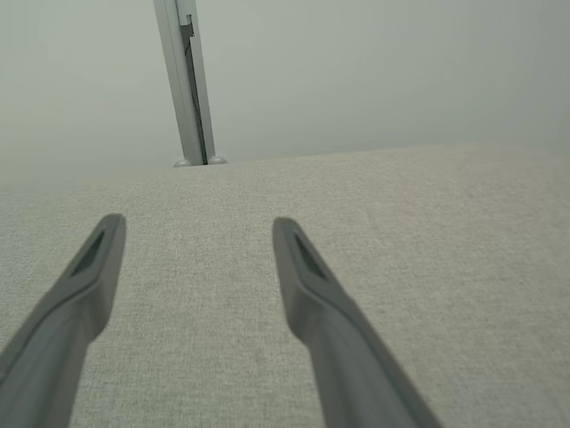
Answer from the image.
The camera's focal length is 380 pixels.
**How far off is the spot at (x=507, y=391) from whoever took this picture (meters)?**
0.203 meters

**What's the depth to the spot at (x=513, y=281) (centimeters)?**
26.6 centimeters

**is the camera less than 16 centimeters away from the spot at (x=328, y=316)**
yes

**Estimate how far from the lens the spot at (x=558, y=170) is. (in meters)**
0.394 meters

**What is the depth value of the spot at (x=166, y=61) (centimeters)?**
62.1 centimeters

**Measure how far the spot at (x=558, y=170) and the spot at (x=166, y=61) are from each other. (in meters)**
0.553 meters

